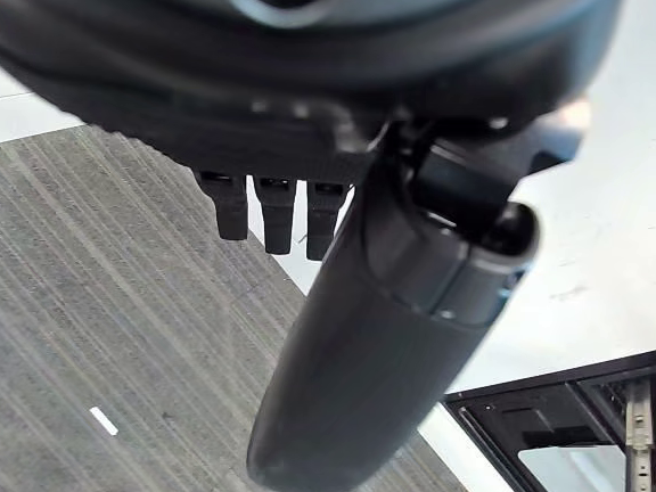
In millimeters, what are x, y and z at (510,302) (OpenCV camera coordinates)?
(279, 86, 522)

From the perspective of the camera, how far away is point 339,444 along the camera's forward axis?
0.072 metres

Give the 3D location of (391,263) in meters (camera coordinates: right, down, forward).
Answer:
(0.010, 0.003, 0.054)

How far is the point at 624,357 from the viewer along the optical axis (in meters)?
0.464

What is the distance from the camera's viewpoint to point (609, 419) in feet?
1.690

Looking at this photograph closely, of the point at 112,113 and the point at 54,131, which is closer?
the point at 112,113

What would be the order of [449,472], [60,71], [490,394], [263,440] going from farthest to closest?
[449,472] → [490,394] → [263,440] → [60,71]

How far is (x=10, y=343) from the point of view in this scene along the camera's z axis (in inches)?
18.70

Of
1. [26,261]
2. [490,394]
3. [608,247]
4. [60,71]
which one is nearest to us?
[60,71]

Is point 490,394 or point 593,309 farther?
point 490,394

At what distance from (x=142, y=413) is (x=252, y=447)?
0.552 m

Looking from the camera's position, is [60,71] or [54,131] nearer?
[60,71]

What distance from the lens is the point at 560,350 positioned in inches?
20.21

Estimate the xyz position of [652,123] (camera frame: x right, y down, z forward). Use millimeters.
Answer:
(318, -120, 336)

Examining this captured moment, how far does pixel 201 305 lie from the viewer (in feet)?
2.147

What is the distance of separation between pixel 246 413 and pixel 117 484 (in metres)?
0.205

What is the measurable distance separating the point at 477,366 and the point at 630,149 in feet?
1.382

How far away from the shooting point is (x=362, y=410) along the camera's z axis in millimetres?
66

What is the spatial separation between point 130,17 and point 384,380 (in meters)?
0.065

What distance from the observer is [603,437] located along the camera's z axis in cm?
54.0

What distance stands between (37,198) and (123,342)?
27.5 cm

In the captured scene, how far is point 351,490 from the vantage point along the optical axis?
8.2 centimetres

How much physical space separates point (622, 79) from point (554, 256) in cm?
21.2
